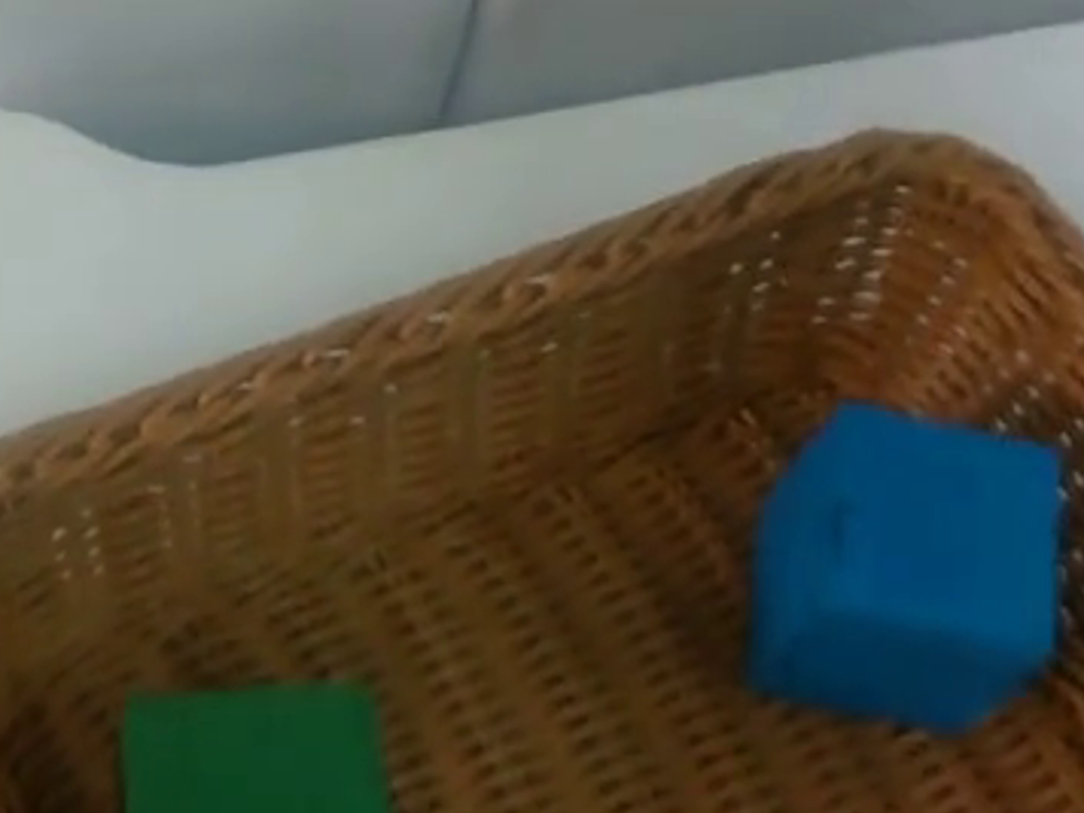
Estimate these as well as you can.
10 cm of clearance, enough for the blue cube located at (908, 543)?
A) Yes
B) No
A
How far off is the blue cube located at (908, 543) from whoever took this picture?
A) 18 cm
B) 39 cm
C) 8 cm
B
